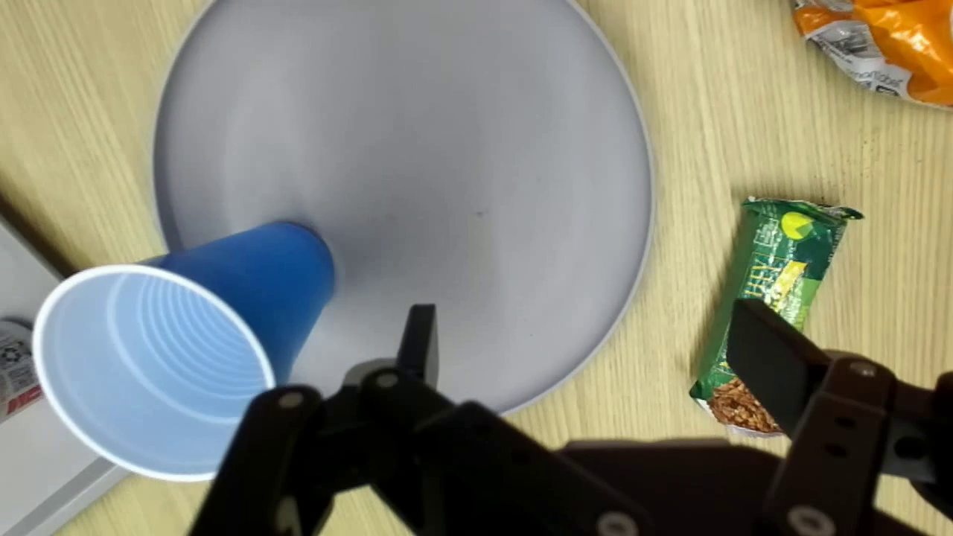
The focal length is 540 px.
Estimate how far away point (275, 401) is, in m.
0.104
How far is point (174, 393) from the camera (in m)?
0.246
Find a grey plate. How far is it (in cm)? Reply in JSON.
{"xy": [461, 135], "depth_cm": 28.3}
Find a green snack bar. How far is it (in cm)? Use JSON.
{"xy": [793, 253], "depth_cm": 26.6}
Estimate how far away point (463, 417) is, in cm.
9.3
